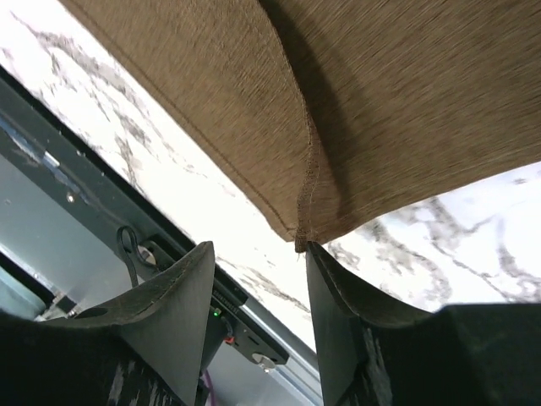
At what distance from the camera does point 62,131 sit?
0.905 feet

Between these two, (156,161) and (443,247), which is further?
(156,161)

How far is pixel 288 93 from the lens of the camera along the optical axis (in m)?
0.157

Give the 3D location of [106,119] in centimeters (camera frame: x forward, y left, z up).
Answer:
(23.6, 11.9, 6.1)

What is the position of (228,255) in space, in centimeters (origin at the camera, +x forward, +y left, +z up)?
(28.1, 3.7, -4.3)

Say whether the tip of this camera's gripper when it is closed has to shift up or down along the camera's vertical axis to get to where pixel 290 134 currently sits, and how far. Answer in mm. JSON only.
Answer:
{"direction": "up", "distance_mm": 56}

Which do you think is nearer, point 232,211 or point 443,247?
point 443,247

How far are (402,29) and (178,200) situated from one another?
0.644 feet

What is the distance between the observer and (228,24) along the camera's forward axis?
148 millimetres

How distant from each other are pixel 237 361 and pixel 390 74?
429 millimetres

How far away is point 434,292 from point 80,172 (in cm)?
30.8

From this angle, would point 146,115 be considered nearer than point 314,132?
No

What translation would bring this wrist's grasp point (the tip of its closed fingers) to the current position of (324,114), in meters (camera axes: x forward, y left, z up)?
(0.006, -0.030, 0.062)

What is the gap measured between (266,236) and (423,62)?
0.152 metres

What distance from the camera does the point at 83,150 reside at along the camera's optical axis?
11.09 inches

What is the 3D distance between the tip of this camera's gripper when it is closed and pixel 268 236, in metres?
0.089

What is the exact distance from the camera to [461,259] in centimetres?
17.4

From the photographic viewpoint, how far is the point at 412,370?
45 millimetres

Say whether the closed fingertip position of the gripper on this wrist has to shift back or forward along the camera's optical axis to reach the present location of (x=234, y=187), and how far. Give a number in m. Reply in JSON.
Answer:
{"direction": "forward", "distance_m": 0.071}

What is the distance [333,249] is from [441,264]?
0.208ft

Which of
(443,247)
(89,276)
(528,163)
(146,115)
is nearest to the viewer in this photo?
(528,163)

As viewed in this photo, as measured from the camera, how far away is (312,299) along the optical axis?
12.8 centimetres

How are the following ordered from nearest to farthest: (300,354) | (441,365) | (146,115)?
(441,365) < (146,115) < (300,354)

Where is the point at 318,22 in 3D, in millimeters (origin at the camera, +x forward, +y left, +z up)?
(130, -18, 72)

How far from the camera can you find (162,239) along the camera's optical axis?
318mm

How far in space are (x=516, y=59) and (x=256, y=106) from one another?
0.355 feet

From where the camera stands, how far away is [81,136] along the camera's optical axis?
0.868 ft
